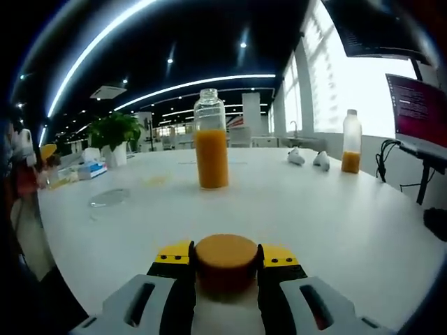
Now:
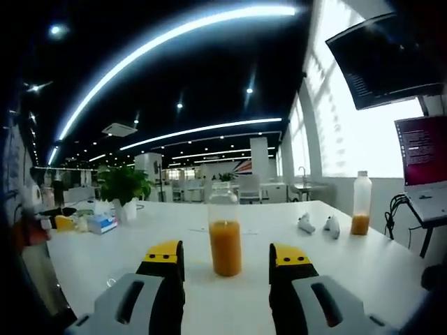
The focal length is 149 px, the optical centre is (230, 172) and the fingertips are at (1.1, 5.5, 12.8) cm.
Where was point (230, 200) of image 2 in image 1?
[215, 110]
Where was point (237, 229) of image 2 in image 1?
[222, 135]
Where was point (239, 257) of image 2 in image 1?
[226, 168]
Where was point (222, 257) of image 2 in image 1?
[207, 160]
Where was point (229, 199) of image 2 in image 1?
[215, 110]
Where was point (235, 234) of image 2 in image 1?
[220, 139]
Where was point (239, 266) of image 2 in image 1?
[226, 179]
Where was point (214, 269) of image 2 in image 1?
[200, 184]
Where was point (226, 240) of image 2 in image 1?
[211, 143]
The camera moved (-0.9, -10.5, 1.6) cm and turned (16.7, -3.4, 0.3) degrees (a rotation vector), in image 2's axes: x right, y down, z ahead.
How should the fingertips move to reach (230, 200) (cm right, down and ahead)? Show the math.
Match in image 1: (215, 110)
Lens distortion: too large to triangulate
Depth: about 28.0 cm
Right of the camera = (x - centre x) * depth / focal length = (230 - 230) * 28.0 / 149 = 0.0 cm
Down from the camera = (y - centre y) * depth / focal length = (200 - 172) * 28.0 / 149 = 5.3 cm
Offset = (right, down, depth) - fingertips = (0.0, 5.3, 28.0) - (1.1, 5.5, 12.8) = (-1.1, -0.2, 15.2) cm
Between the fingers? no
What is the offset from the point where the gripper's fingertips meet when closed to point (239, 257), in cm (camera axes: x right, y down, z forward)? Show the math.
Match in image 1: (226, 168)
Lens distortion: too large to triangulate
Depth: about 28.7 cm
Right of the camera: about 2.1 cm
Down from the camera: about 18.5 cm
Offset = (right, down, depth) - fingertips = (2.1, 18.5, 28.7) - (1.1, 5.5, 12.8) = (1.0, 13.0, 15.9) cm
Between the fingers? no
